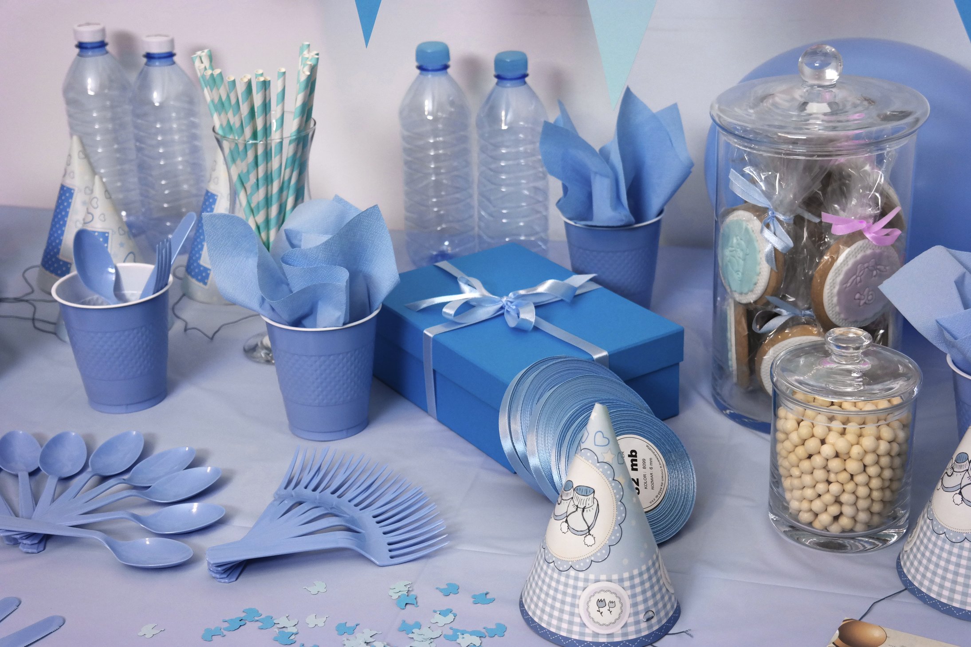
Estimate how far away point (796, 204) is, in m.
0.874
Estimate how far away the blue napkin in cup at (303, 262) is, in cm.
89.5
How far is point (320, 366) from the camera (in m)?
0.930
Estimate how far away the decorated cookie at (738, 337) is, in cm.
94.8
